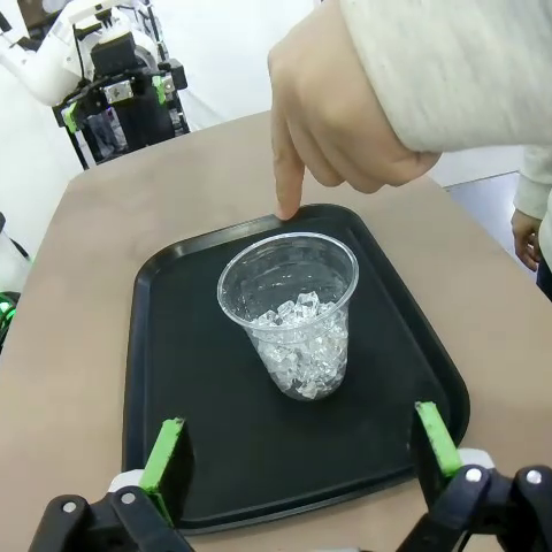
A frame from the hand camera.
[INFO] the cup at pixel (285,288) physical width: 0.09 m
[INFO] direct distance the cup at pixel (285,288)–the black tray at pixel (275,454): 0.12 m
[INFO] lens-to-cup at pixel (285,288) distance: 0.30 m
